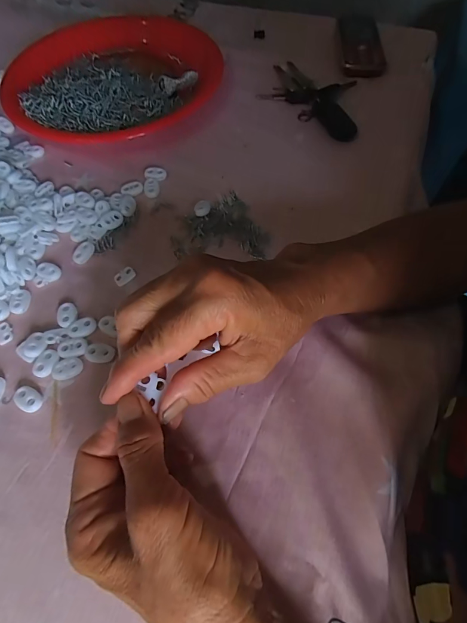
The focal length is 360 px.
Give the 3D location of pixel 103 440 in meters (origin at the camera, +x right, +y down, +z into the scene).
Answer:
(-0.070, 0.069, 0.193)

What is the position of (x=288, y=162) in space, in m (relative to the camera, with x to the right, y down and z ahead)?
(0.058, -0.158, 0.386)

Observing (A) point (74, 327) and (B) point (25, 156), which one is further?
(B) point (25, 156)

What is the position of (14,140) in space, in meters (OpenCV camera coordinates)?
(-0.247, -0.192, 0.411)

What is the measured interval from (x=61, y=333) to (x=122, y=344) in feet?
0.38

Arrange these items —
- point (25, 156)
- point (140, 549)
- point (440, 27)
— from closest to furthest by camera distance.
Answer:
point (140, 549)
point (25, 156)
point (440, 27)

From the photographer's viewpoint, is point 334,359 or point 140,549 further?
point 334,359

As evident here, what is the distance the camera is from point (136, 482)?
159mm

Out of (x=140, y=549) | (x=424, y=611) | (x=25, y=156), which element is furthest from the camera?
(x=25, y=156)

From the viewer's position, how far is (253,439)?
0.25 m

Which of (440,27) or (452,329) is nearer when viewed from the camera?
(452,329)

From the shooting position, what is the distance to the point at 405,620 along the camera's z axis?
0.695ft

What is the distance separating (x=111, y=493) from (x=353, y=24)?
613mm

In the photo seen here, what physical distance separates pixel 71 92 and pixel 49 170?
106mm

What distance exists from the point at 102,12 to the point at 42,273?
0.50 m

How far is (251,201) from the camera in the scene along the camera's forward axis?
13.92 inches

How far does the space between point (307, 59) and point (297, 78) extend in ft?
0.17

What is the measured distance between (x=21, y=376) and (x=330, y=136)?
386mm

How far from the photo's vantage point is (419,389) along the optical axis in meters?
0.26

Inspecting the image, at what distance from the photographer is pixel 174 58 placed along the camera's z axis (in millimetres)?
483

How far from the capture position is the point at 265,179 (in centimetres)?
37.1

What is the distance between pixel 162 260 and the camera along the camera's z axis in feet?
1.06

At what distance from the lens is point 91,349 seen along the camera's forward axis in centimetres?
28.0
